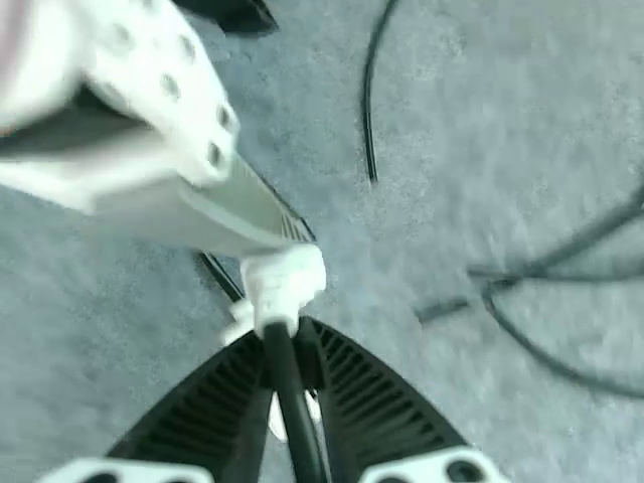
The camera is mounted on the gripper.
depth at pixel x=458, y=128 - 22.6 cm
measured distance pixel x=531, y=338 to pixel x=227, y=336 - 13.8 cm
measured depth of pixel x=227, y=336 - 19.2 cm
